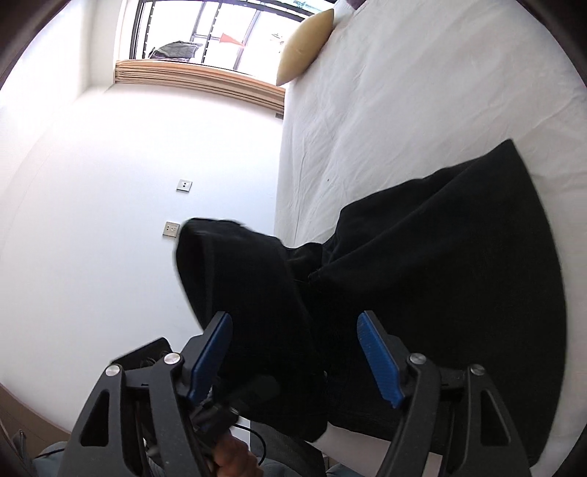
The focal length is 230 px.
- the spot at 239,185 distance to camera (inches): 62.9
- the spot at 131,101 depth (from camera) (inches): 54.2
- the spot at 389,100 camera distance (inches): 9.7
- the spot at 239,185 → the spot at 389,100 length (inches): 58.4
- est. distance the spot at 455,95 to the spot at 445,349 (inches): 9.6
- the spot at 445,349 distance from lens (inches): 4.7
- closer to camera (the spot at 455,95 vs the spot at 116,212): spot at 455,95
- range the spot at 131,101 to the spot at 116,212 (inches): 52.3
